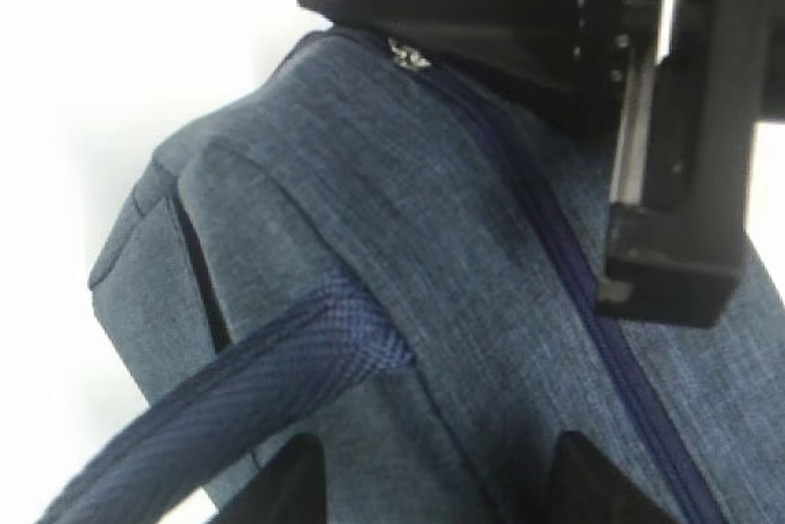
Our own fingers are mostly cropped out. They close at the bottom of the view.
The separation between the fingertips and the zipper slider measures 0.084 m.
